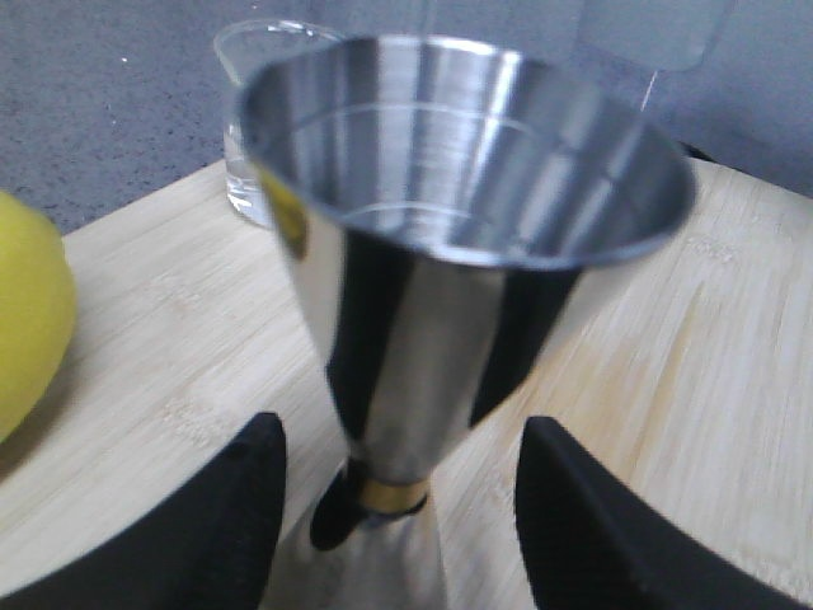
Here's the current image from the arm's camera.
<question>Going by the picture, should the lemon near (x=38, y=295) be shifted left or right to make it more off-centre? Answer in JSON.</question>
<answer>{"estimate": "left"}</answer>
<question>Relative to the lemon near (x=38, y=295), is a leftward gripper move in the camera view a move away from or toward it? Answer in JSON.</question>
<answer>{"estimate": "toward"}</answer>
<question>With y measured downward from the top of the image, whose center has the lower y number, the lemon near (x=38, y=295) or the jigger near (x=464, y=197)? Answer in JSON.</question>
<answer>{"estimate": "the jigger"}</answer>
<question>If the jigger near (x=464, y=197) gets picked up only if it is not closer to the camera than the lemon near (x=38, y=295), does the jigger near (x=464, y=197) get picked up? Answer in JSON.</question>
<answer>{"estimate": "no"}</answer>
